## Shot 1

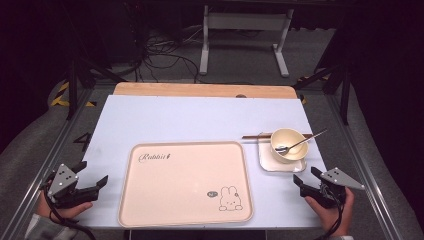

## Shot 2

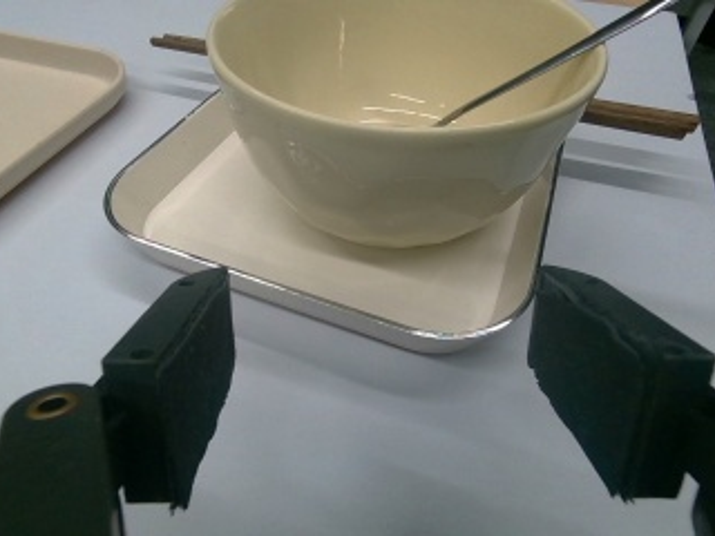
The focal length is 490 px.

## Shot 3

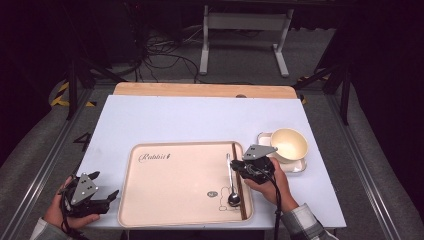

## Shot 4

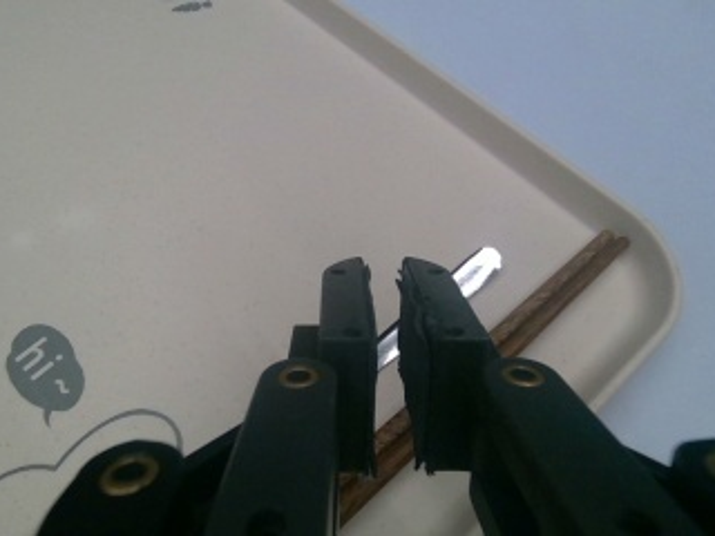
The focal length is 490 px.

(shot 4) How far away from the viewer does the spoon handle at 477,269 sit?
6.6 in

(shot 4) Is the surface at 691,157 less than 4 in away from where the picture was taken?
no

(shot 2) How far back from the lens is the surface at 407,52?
8.0 in

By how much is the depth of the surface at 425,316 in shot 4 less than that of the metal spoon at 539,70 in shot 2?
2.9 in

